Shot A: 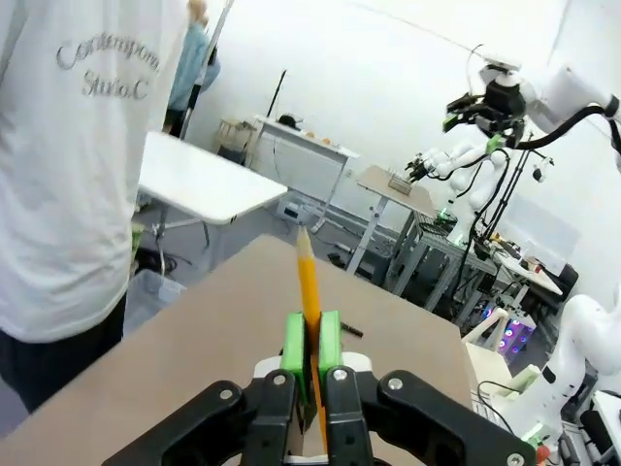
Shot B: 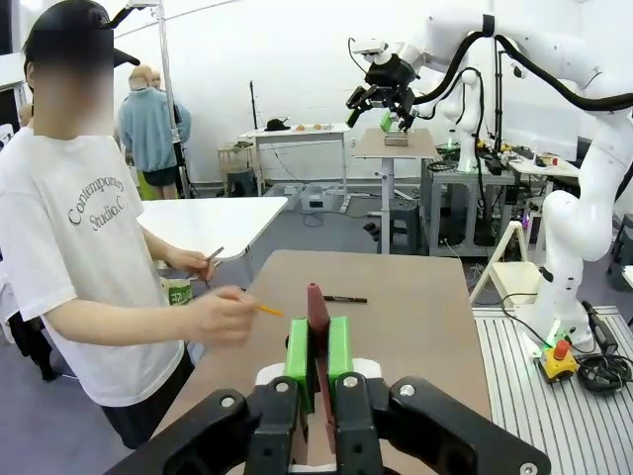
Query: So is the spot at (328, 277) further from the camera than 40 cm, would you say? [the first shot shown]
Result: yep
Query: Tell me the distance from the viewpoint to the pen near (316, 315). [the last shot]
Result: Maybe 14.6 cm.
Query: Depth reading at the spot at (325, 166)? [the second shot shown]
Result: The spot at (325, 166) sits about 441.4 cm away.
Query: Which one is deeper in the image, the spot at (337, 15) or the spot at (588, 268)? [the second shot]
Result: It's the spot at (337, 15).
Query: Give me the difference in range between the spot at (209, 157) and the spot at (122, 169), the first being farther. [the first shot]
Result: 89.6 cm more distance.
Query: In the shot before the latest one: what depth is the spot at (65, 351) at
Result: Looks like 51.4 cm.
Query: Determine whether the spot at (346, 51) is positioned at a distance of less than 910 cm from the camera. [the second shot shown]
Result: yep
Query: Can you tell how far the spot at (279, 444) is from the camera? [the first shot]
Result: 8.3 cm, roughly.
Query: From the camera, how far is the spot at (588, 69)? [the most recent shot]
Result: The camera is 53.5 cm from the spot at (588, 69).
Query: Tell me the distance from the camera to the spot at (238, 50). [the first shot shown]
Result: It's about 405.0 cm away.
